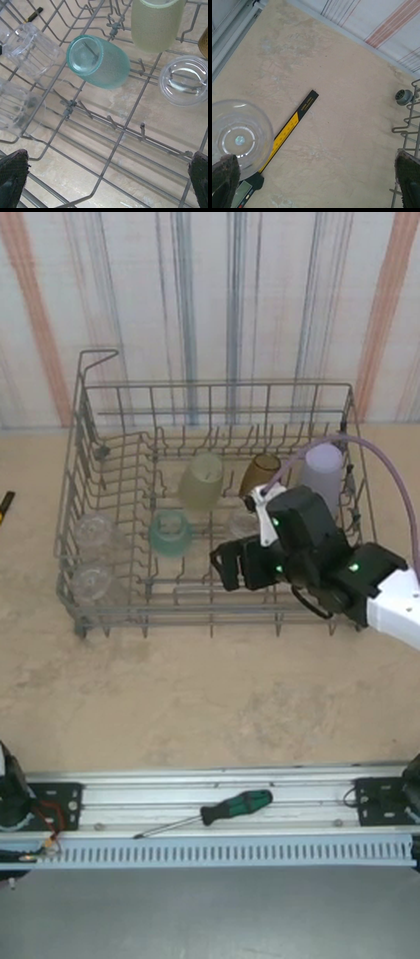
Question: Okay, how far behind the teal cup near [99, 60] does the spot at [94, 101] sit? Answer in inches. Roughly is fine. Answer in JSON.
Answer: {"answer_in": 5}

Question: What's the range from the camera to the rack floor near [117, 143]? Answer in inches. Roughly is fine. Answer in JSON.
Answer: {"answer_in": 10}

Question: Tell me by how much the spot at [59, 113] is farther from the camera than the spot at [107, 163]. Answer in inches. Roughly is fine. Answer in JSON.
Answer: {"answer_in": 3}

Question: What's farther from the viewpoint: the spot at [82, 13] or the spot at [104, 91]? Answer in JSON.
Answer: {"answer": "spot at [82, 13]"}

